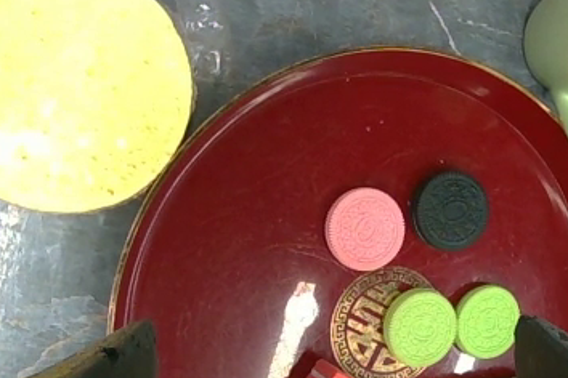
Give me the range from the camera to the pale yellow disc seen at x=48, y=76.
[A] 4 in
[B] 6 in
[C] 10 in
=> C
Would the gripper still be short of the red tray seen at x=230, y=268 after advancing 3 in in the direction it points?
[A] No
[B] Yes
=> B
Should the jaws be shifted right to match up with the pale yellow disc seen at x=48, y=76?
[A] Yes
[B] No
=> B
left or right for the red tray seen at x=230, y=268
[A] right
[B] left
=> B
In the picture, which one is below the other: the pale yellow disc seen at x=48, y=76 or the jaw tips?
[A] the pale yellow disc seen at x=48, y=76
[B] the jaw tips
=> B
